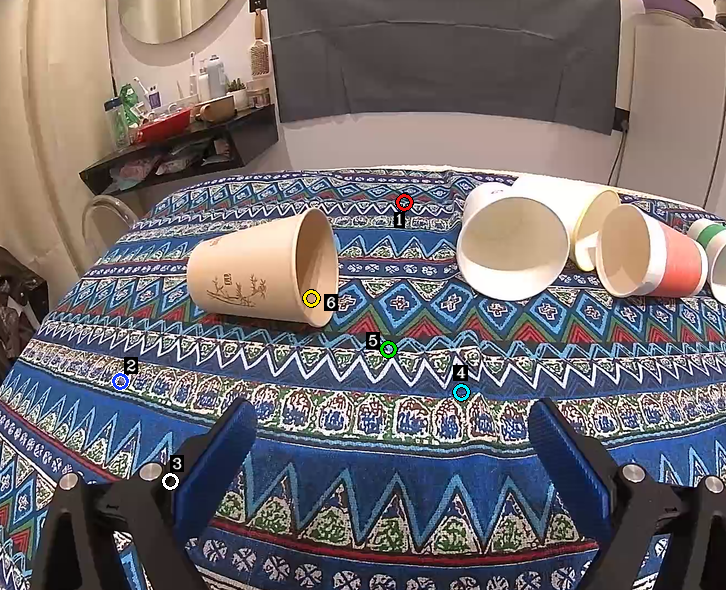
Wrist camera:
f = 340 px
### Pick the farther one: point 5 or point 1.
Point 1.

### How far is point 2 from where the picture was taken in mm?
177 millimeters.

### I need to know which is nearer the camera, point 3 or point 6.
Point 3.

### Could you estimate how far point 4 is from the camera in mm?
162 millimeters.

